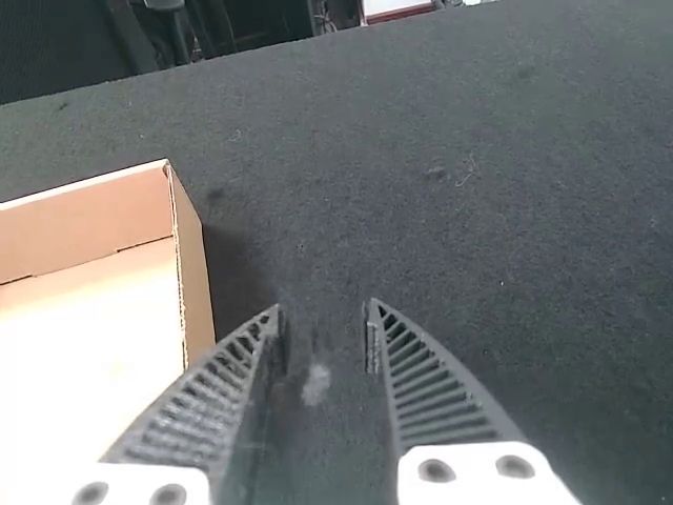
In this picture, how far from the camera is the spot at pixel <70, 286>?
0.254 m
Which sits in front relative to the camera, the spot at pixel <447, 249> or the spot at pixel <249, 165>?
The spot at pixel <447, 249>
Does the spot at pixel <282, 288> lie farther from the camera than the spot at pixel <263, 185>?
No
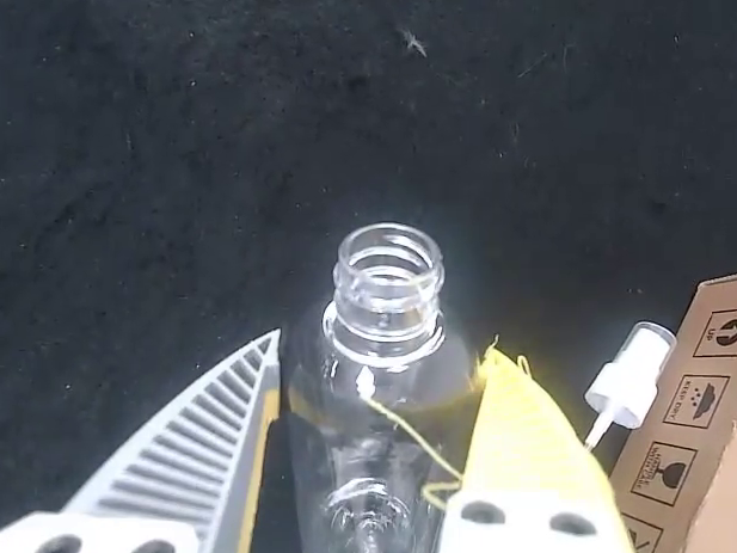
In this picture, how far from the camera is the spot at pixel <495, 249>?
0.234 m
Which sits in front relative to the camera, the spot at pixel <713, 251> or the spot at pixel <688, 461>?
The spot at pixel <688, 461>
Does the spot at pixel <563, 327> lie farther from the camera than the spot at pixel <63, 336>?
Yes
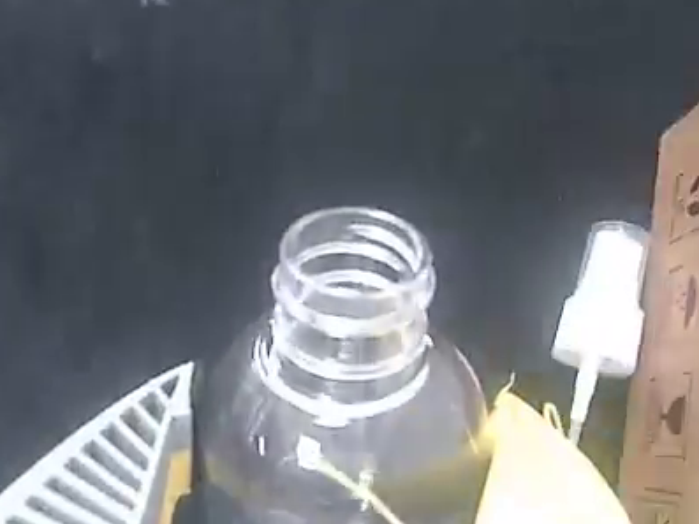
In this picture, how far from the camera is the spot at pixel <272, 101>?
0.258 m
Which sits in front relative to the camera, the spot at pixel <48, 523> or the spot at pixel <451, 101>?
The spot at pixel <48, 523>
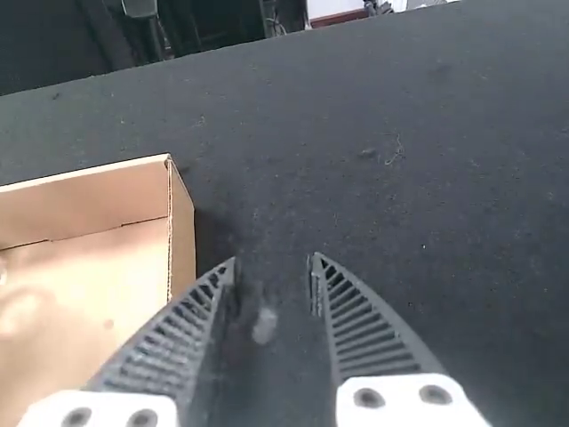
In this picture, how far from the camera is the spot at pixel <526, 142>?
0.253 m
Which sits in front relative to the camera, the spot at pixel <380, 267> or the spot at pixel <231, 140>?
The spot at pixel <380, 267>
